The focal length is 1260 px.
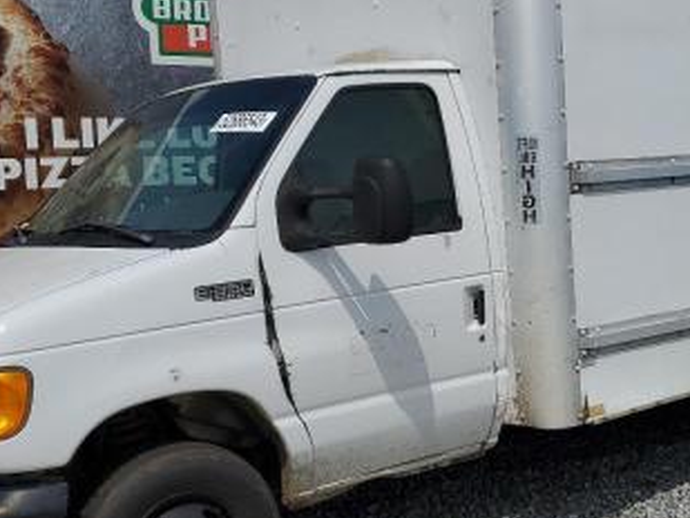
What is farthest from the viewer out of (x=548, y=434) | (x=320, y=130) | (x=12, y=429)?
(x=548, y=434)

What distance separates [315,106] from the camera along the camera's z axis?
489 cm

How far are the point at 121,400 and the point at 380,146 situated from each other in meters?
1.50

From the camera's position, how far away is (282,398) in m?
4.66

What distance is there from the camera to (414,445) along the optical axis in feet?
16.6

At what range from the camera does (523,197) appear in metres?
5.10

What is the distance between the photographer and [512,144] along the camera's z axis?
5.10 m

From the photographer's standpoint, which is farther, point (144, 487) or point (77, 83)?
point (77, 83)

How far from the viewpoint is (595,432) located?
291 inches

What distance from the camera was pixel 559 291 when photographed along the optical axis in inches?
202

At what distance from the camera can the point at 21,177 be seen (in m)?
7.78

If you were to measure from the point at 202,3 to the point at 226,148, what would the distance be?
12.8ft

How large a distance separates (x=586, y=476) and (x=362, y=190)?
8.90 ft

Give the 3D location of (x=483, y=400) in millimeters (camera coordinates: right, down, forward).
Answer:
(575, 589, 5196)

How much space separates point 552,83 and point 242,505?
208 centimetres

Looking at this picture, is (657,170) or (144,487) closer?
(144,487)

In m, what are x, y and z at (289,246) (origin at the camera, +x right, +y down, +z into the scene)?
(-0.20, -0.04, 4.65)

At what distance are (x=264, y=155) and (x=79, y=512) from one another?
1.45 m

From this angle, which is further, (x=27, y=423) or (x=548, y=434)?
(x=548, y=434)

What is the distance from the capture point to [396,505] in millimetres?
6119

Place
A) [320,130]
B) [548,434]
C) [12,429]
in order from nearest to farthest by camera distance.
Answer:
[12,429] < [320,130] < [548,434]

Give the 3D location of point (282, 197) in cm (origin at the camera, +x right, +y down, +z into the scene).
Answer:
(-23, -22, 467)

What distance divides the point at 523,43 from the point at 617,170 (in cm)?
73
